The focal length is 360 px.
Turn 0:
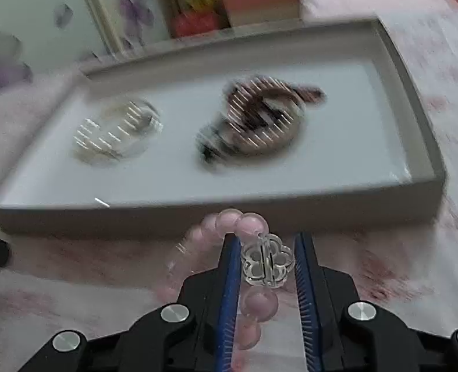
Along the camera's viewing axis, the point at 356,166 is 21 cm out.
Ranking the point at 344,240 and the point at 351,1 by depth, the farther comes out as the point at 351,1.
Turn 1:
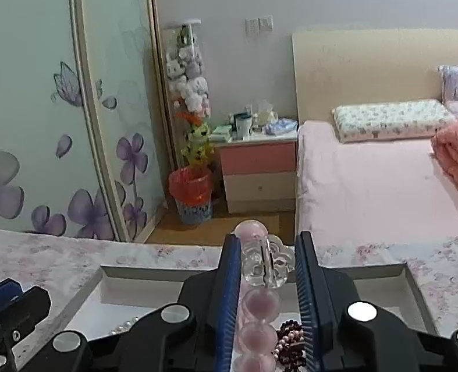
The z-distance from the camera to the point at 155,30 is 217 cm.
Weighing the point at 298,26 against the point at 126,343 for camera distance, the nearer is the point at 126,343.
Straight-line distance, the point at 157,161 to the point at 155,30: 86 cm.
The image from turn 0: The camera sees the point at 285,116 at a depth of 25 cm.
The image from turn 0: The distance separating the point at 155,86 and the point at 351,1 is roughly 112 cm.
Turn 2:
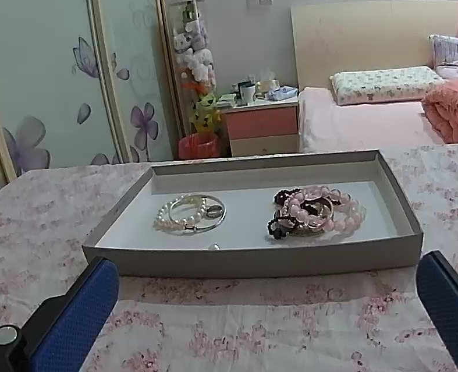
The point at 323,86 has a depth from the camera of 224 cm.
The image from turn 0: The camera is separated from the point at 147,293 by 19 cm.
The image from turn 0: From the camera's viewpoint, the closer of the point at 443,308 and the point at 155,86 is the point at 443,308.
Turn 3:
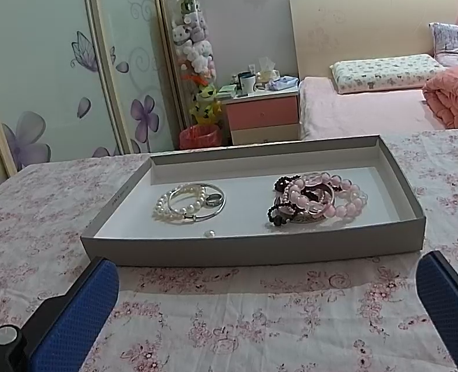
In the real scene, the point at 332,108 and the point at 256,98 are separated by 58 cm, point to point.
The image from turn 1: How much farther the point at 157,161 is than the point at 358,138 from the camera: 53 cm.
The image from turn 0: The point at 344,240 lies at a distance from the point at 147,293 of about 11 cm.
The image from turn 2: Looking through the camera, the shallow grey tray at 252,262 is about 31 cm away.
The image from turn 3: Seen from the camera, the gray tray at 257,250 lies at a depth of 30 cm.
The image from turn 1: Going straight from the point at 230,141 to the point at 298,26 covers 84 cm.
